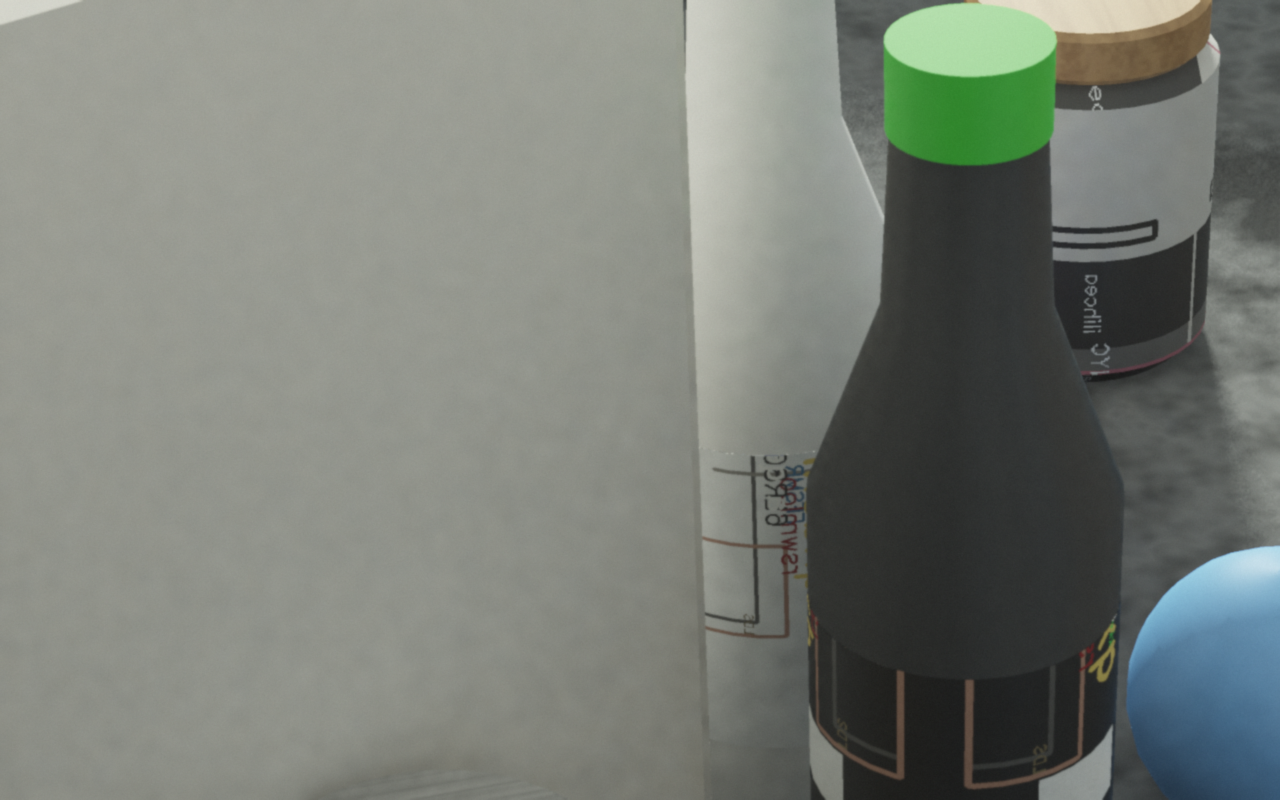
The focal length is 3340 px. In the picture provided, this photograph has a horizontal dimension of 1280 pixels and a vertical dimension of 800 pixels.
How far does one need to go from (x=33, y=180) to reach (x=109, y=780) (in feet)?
0.382

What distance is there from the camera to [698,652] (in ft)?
2.140

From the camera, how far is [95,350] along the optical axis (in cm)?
54.1

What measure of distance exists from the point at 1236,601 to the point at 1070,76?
202mm

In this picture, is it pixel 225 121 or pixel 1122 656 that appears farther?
pixel 1122 656

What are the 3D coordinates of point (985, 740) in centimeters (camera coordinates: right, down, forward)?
(6.5, 6.4, 62.5)

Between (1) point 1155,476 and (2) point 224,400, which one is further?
(1) point 1155,476

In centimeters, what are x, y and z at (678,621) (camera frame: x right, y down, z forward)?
(0.7, 4.3, 64.5)

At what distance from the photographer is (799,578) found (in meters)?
0.703

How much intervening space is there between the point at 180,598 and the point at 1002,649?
0.152 metres

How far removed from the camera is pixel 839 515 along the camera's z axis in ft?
2.024

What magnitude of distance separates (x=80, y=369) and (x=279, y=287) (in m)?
0.037

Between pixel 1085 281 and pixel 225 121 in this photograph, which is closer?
pixel 225 121

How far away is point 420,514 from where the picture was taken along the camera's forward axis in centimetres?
59.6

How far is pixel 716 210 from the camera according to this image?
26.45 inches

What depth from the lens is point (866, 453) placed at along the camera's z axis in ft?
2.004

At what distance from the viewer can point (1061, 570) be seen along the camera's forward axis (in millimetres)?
610
